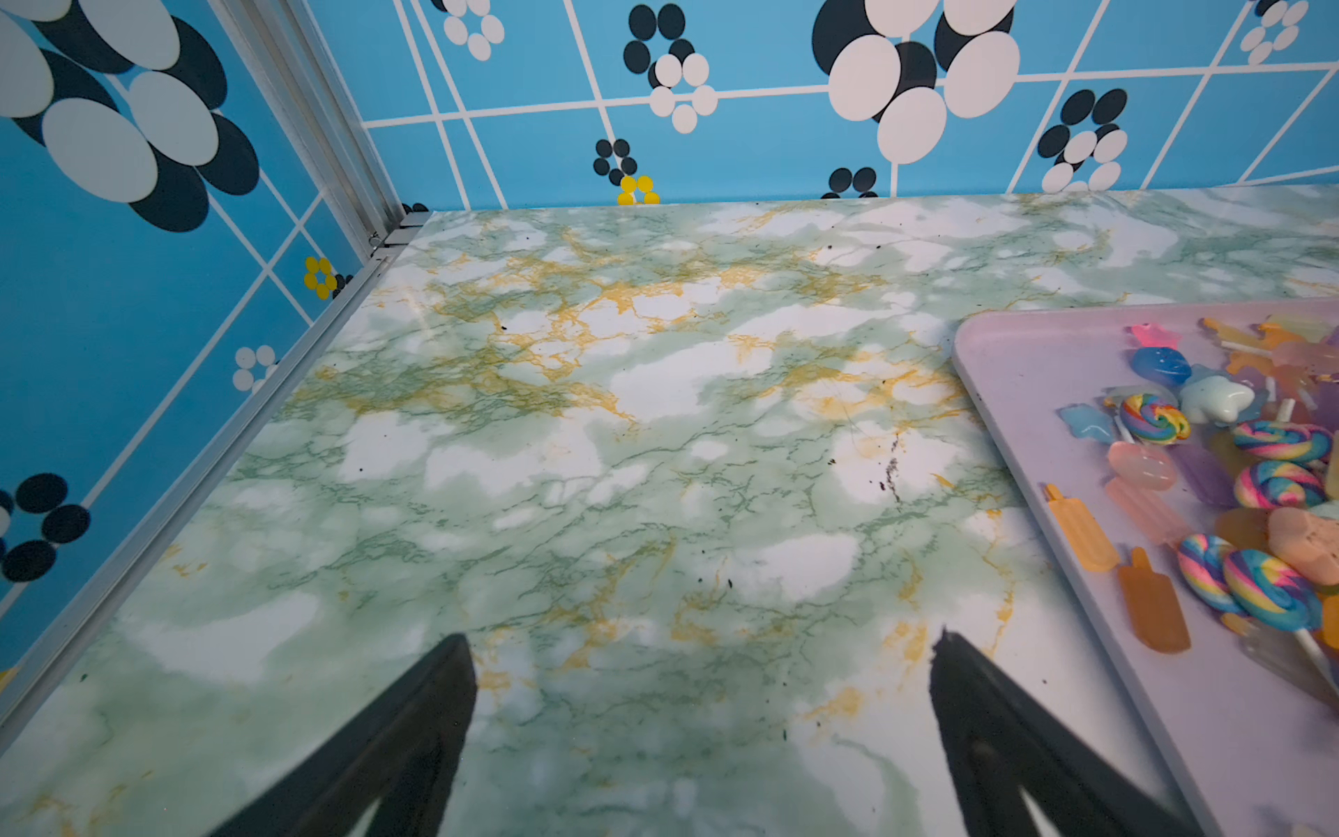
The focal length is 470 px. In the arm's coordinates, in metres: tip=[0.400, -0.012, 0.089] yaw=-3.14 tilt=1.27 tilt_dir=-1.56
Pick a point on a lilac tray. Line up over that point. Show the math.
Lilac tray: pixel (1243, 734)
Where the gripper would land: (700, 753)
Gap right in the picture ≈ 0.172 m
Gap up in the picture ≈ 0.002 m
Picture right, in the arm's axes = (cos(yaw), sin(yaw)) = (cos(-3.14), sin(-3.14)) = (-1.000, -0.002)
Picture up, in the arm's axes = (-sin(yaw), cos(yaw)) = (0.002, -1.000)
Move = gap right * picture right + gap up * picture up = 0.172 * (-1.000, -0.002) + 0.002 * (0.002, -1.000) = (-0.172, -0.002) m
Target = tip + move = (0.400, -0.012) + (-0.172, -0.002) = (0.228, -0.014) m
Length of the move = sqrt((-0.172)^2 + (-0.002)^2) = 0.172 m
Already lined up (within 0.02 m)? 0.172 >= 0.02, so no
